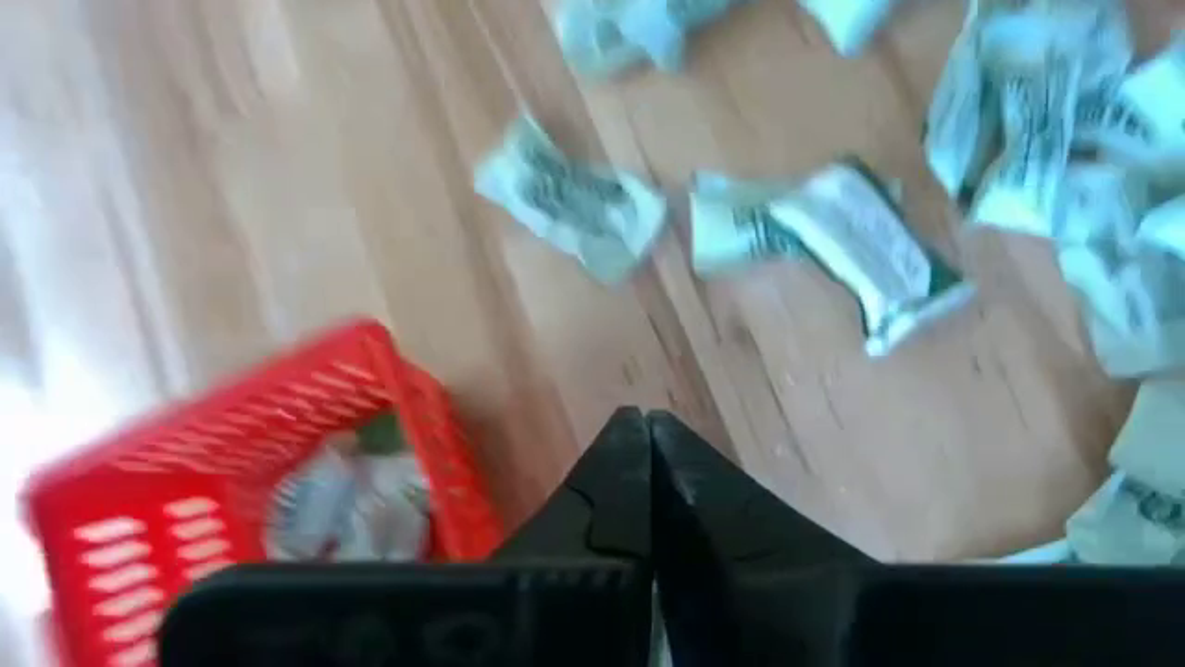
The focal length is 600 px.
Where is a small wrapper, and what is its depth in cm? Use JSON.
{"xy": [589, 210], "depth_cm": 19.0}
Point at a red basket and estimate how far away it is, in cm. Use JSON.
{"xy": [145, 508], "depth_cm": 17.8}
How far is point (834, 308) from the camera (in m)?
0.178
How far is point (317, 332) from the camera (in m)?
0.206
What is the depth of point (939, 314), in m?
0.173
